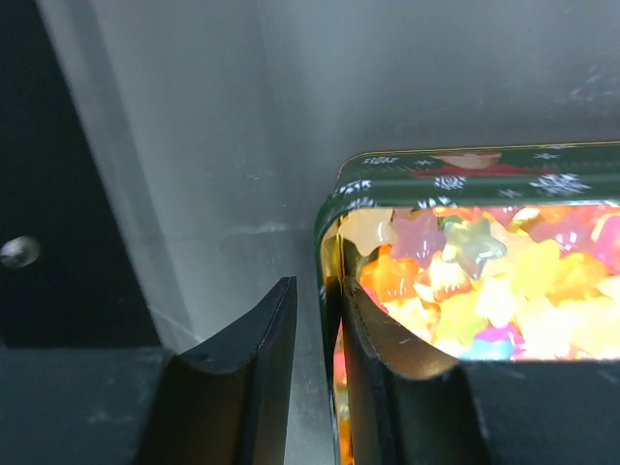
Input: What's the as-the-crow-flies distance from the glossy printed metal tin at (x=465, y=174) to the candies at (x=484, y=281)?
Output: 5.0 centimeters
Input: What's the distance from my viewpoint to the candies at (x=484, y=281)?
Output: 12.8 centimeters
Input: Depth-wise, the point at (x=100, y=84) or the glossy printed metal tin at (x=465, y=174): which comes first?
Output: The glossy printed metal tin at (x=465, y=174)
